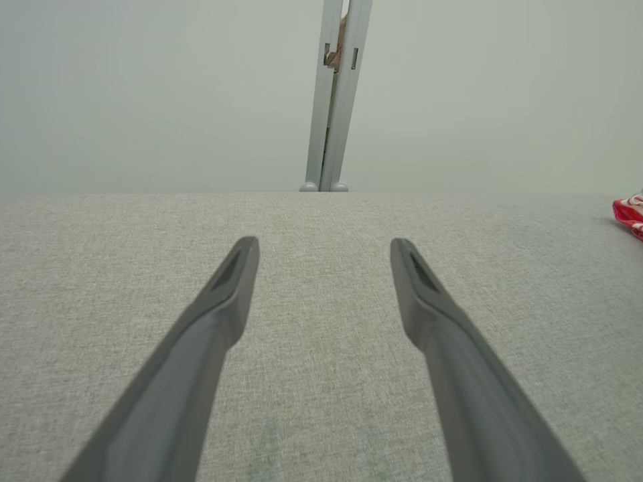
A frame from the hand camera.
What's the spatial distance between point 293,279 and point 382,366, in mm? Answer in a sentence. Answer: The actual distance between point 293,279 and point 382,366 is close to 87 mm.
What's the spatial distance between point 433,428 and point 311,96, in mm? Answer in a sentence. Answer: The actual distance between point 433,428 and point 311,96 is close to 562 mm.
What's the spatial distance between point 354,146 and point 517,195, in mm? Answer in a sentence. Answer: The actual distance between point 354,146 and point 517,195 is close to 321 mm.
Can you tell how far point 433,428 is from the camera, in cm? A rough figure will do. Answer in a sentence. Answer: Point 433,428 is at a depth of 17 cm.
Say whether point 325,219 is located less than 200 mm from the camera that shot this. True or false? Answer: false
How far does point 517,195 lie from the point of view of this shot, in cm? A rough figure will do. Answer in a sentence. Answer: Measured from the camera, point 517,195 is 46 cm away.
